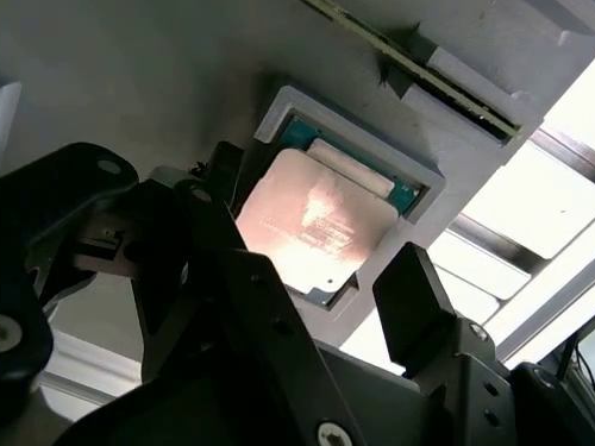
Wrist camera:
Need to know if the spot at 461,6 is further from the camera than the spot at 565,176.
no
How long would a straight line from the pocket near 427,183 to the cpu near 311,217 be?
about 1.4in
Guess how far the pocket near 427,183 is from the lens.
about 5.7in
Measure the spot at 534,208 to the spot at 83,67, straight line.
about 6.1in
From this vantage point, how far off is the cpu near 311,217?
about 5.7in
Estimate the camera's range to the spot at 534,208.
about 6.7in
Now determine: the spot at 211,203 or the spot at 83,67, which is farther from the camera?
the spot at 83,67
